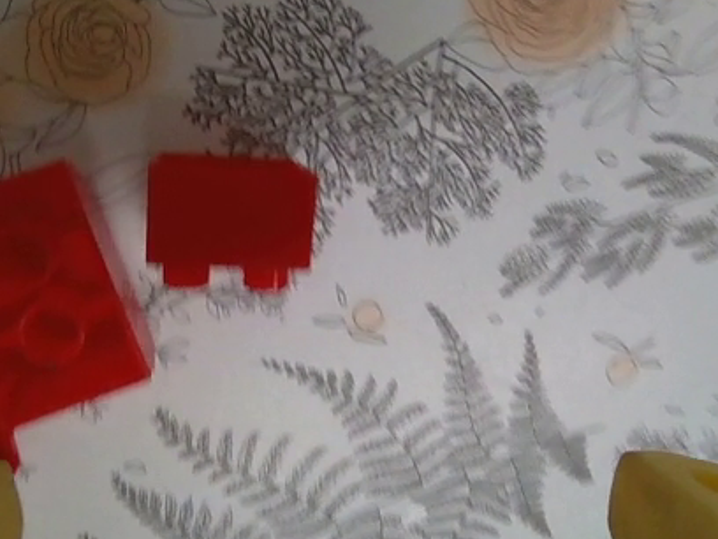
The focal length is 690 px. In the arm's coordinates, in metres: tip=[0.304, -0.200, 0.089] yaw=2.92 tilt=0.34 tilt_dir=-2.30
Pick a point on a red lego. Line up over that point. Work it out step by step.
Red lego: pixel (219, 212)
Where the gripper would land: (259, 331)
Gap right in the picture ≈ -0.010 m
Gap up in the picture ≈ 0.034 m
Picture right, in the arm's axes = (cos(yaw), sin(yaw)) = (cos(2.92), sin(2.92)) = (-0.976, 0.220)
Picture up, in the arm's axes = (-sin(yaw), cos(yaw)) = (-0.220, -0.976)
Move = gap right × picture right + gap up × picture up = -0.010 × (-0.976, 0.220) + 0.034 × (-0.220, -0.976) = (0.002, -0.035) m
New position = tip + move = (0.304, -0.200) + (0.002, -0.035) = (0.306, -0.235) m
Length of the move = √(0.002² + (-0.035)²) = 0.035 m
Lined up before the move (within 0.02 m)? 0.035 ≥ 0.02, so no
